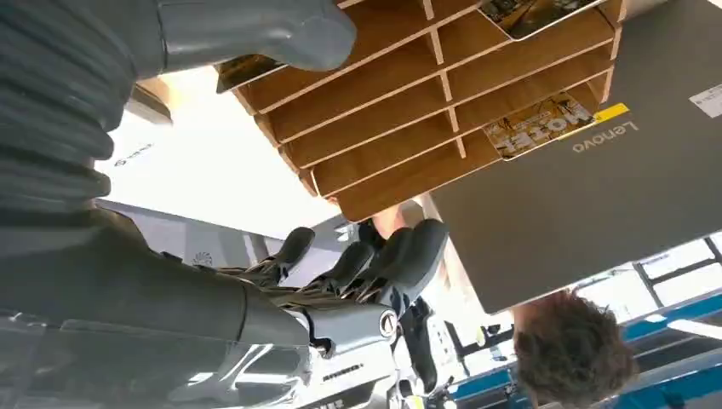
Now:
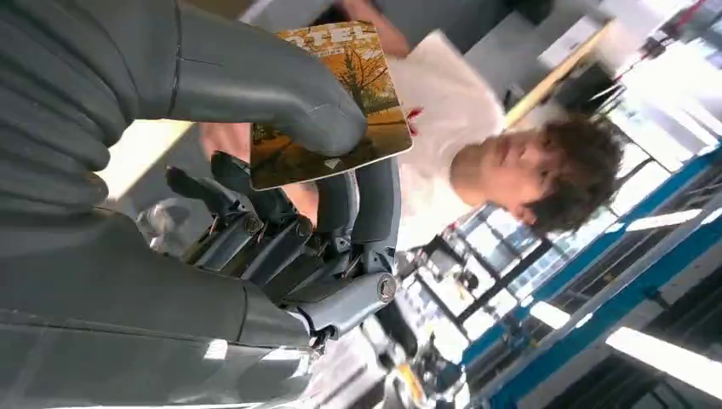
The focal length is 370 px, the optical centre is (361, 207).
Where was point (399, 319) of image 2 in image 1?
[427, 354]
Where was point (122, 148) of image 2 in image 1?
[308, 213]
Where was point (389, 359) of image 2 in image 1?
[408, 387]
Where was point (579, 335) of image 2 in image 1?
out of view
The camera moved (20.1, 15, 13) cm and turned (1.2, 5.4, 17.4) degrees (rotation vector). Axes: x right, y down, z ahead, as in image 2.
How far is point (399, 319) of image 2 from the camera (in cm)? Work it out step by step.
Match in image 1: (427, 354)
Lens distortion: small
Without the rotation = (427, 354) rotated by (-1.2, -5.4, -17.4) degrees = (434, 339)
Parallax in x = 434 − 399 = 35 px
Pixels from centre = 434 − 361 = 73 px
Depth = (focal length × move right − pixels from centre × move ahead) / parallax = (370 × 20.1 − 73 × 13) / 35 = (7437 − 949) / 35 = 6488 / 35 = 185.4 cm
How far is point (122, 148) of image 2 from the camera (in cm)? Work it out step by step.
Match in image 1: (308, 213)
Lens distortion: small
Without the rotation = (308, 213) rotated by (-1.2, -5.4, -17.4) degrees = (278, 242)
Parallax in x = 278 − 122 = 156 px
Pixels from centre = 278 − 361 = -83 px
Depth = (focal length × move right − pixels from centre × move ahead) / parallax = (370 × 20.1 − (-83) × 13) / 156 = (7437 − (-1079)) / 156 = 8516 / 156 = 54.6 cm
